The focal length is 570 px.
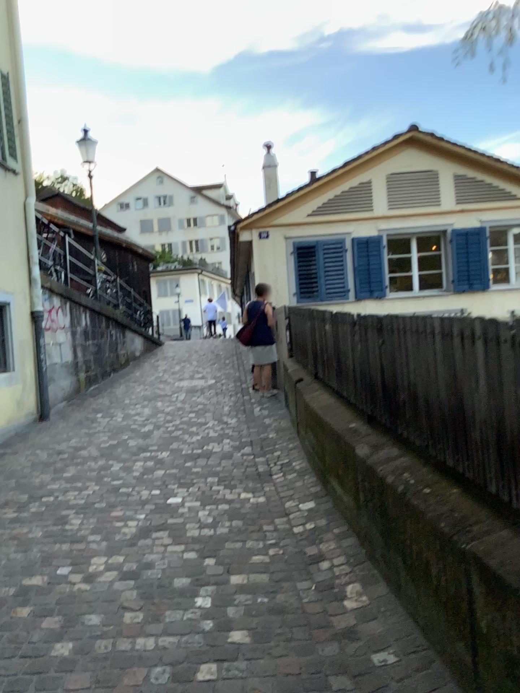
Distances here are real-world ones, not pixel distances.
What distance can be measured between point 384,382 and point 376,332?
26 centimetres

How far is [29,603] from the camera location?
8.95 ft

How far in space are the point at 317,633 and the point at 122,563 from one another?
1226 mm

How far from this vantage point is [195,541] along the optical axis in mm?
3385

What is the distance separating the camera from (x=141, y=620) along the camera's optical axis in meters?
2.57

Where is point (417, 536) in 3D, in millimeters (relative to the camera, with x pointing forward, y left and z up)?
(2184, -602, -750)

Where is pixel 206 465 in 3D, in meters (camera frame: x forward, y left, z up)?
(4.91, 0.45, -1.08)

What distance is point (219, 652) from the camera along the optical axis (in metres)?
2.31

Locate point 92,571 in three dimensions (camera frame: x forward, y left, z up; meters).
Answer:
(3.05, 0.89, -1.24)

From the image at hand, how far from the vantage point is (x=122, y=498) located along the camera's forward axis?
4188 mm

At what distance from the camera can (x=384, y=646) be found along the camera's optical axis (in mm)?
2254

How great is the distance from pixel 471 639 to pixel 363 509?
1260 mm

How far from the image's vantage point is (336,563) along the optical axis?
299 centimetres

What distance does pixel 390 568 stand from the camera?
8.53ft

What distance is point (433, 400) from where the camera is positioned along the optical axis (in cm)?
231
